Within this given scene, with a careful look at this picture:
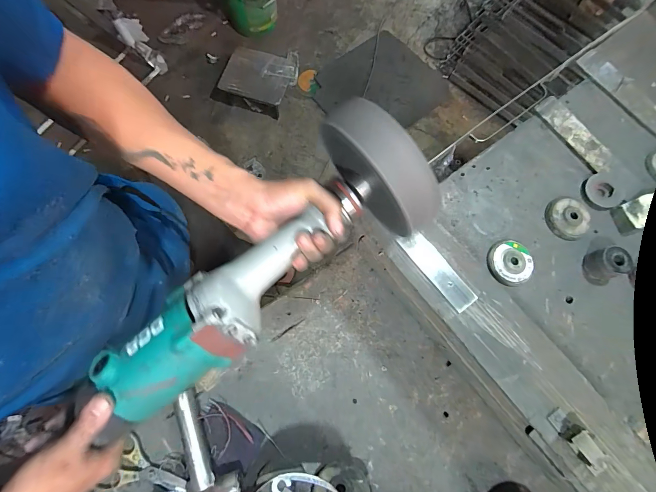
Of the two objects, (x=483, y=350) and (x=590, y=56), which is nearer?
(x=483, y=350)

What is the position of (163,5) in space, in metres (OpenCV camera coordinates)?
(-0.941, -1.372, 1.824)

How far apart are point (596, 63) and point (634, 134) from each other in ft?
0.61

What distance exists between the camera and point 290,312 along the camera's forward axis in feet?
1.87

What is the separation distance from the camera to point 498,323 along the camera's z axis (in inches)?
16.64

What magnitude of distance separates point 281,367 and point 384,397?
0.598 feet

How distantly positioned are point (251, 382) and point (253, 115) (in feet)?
5.04

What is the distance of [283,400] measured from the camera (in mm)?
533

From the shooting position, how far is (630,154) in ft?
2.16

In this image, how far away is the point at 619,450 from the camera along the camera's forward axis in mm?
386

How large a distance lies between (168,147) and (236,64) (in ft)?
5.05

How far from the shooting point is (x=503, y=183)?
2.132ft

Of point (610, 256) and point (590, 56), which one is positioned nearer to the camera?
point (610, 256)

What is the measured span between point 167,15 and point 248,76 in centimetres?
76.2

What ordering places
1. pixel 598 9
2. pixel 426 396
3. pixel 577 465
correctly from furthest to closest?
1. pixel 598 9
2. pixel 426 396
3. pixel 577 465

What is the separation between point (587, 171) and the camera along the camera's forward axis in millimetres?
657

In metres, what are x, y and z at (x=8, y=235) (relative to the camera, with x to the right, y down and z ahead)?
(-0.198, -0.007, 0.198)

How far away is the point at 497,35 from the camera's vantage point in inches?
60.18

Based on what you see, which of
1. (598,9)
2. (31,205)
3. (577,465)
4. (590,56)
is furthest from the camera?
(598,9)

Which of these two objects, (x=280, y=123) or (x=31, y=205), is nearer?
(x=31, y=205)

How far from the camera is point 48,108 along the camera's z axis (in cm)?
31.3

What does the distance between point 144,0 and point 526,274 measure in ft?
7.68

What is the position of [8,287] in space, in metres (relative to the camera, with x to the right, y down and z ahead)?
(-0.210, 0.027, 0.210)
